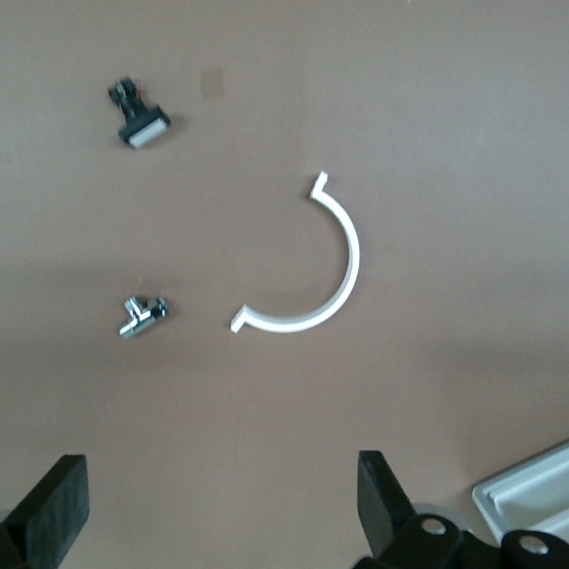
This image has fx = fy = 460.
Compute the distance along the gripper's forward axis from the finger tips to the white curved strip near x=282, y=325. Tell me briefly.
Answer:
About 14 inches along the axis.
The white curved strip near x=282, y=325 is on the left or the right of the end effector? Tell me briefly.
Answer:
Right.
